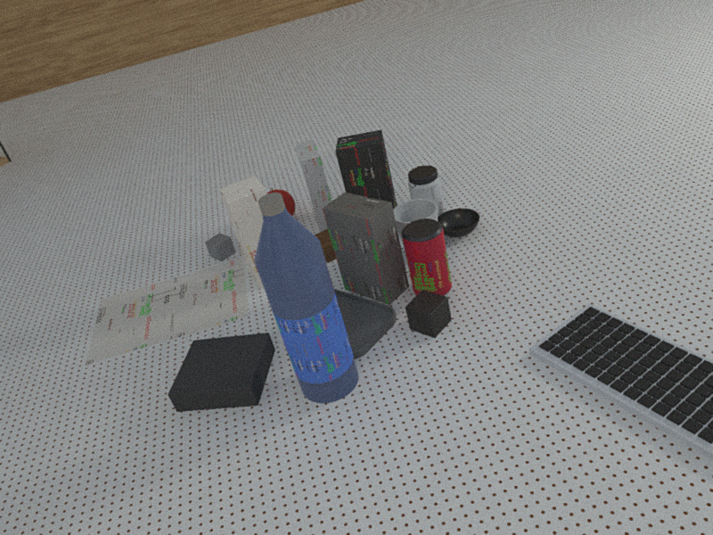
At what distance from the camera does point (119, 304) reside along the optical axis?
4.099 feet

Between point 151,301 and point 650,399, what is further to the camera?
point 151,301

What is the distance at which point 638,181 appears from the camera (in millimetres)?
1211

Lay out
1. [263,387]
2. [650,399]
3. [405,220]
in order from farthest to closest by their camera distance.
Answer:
[405,220]
[263,387]
[650,399]

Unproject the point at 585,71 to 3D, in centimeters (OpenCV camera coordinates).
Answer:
(62.9, -53.7, 173.2)

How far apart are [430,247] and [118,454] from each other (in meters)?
0.55

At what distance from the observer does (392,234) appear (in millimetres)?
1019

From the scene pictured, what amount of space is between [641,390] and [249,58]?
2308mm

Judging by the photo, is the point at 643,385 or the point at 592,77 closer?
the point at 643,385

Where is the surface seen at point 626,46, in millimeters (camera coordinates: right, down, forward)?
(779, -637, 1824)

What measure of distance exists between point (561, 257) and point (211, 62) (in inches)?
84.52

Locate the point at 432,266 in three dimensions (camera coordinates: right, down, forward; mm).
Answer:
(121, -2, 1006)

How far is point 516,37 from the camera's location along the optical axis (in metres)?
2.12

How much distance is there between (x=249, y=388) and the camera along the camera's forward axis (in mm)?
908

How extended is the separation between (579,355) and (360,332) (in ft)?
1.10

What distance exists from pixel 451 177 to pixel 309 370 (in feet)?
2.22

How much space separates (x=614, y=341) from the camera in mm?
858

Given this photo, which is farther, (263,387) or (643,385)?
(263,387)

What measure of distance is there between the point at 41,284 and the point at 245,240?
567 mm

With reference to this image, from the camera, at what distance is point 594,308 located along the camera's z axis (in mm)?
919

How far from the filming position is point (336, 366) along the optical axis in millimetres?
874

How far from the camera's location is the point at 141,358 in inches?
42.83

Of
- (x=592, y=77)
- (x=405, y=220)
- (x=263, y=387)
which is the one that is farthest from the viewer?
(x=592, y=77)
